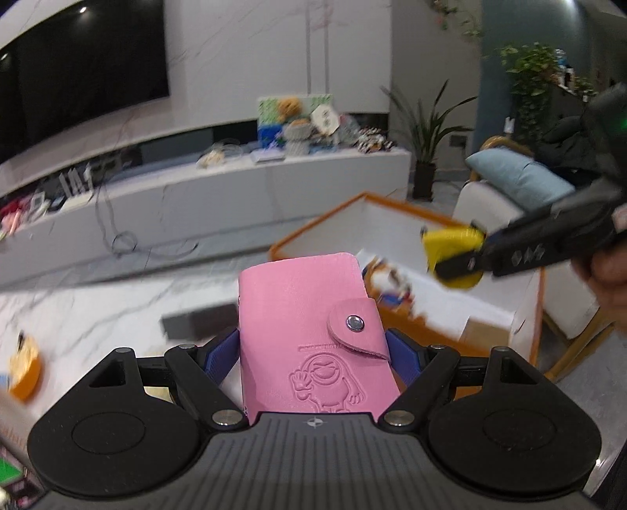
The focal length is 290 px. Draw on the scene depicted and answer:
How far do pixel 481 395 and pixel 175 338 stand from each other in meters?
0.304

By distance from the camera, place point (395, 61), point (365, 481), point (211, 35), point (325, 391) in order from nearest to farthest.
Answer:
point (365, 481)
point (325, 391)
point (211, 35)
point (395, 61)

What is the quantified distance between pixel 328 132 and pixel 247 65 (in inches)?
20.95

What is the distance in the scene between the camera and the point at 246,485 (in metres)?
0.039

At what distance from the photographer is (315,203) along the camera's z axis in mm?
1415

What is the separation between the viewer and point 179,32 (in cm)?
93.3

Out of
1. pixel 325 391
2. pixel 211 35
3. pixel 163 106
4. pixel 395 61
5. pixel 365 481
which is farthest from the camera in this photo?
pixel 395 61

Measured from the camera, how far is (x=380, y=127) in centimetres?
153.8

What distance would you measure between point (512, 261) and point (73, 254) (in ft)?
5.395

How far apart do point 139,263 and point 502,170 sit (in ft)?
4.675

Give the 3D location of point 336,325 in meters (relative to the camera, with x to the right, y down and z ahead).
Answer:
(0.010, 0.028, 0.131)

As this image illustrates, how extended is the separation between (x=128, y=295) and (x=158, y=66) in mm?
1122

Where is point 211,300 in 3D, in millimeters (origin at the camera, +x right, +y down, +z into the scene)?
(-153, 55, 414)

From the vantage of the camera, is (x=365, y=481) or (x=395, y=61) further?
(x=395, y=61)

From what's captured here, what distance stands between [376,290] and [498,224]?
0.575 metres

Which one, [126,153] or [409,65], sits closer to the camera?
[126,153]

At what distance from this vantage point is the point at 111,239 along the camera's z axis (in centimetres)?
115.9

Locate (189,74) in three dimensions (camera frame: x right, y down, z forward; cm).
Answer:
(-58.6, -88.6, 108.2)

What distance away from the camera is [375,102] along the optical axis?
1.433m

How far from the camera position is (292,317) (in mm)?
139

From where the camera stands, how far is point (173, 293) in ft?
1.396

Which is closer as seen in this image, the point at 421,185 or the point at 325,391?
the point at 325,391

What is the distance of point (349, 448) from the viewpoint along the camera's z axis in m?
0.048
